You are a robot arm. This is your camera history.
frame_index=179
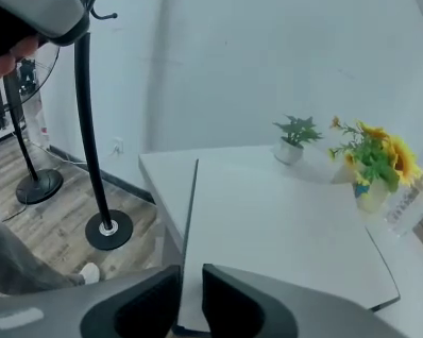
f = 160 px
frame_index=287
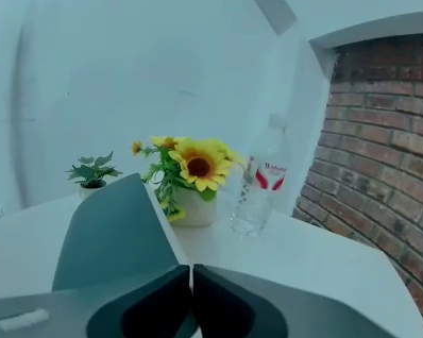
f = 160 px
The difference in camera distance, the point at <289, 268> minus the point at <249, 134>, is -511 millimeters.
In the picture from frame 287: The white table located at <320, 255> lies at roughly 286 millimeters from the camera.
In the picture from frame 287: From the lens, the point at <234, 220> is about 299 millimeters away.
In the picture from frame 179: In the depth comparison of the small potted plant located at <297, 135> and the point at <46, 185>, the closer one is the small potted plant located at <297, 135>.
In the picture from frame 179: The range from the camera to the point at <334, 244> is 155 millimeters.
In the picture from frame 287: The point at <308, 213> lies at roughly 657 millimeters from the camera.
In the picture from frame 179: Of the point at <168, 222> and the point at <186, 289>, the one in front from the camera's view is the point at <186, 289>.
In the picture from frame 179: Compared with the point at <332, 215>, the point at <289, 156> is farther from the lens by 132 millimeters.
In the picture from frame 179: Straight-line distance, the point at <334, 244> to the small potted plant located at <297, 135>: 217 millimeters.
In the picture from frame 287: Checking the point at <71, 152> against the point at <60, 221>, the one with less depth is the point at <60, 221>.
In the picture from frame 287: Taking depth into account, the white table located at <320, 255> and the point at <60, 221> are 509 millimeters apart.
